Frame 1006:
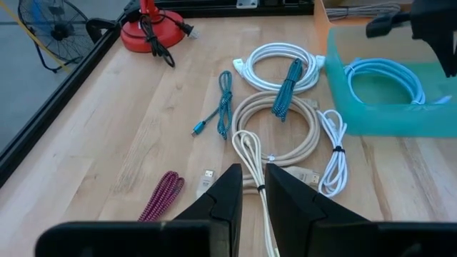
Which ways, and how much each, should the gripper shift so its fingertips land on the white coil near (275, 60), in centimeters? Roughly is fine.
7 cm right, 3 cm up, 37 cm forward.
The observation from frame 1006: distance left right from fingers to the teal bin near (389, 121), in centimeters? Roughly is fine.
19 cm right.
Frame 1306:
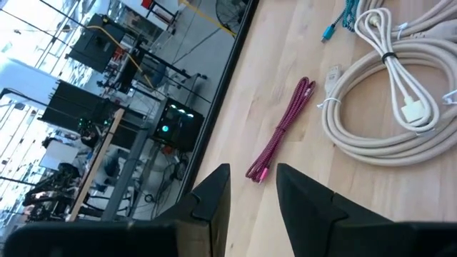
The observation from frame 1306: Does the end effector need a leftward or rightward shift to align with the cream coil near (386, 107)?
Right.
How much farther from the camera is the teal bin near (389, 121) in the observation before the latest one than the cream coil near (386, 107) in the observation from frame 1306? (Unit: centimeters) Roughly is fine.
6 cm.
